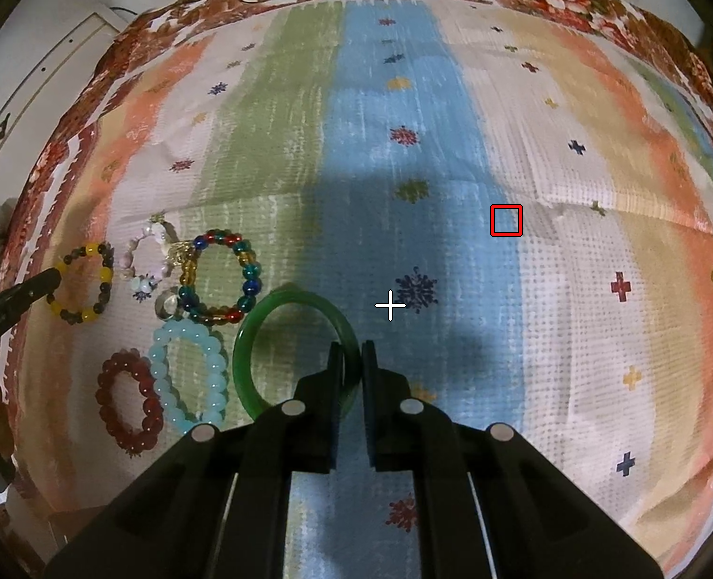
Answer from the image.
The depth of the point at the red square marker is 151 mm.
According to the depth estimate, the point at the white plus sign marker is 150 mm from the camera.
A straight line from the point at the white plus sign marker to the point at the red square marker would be 86 mm long.
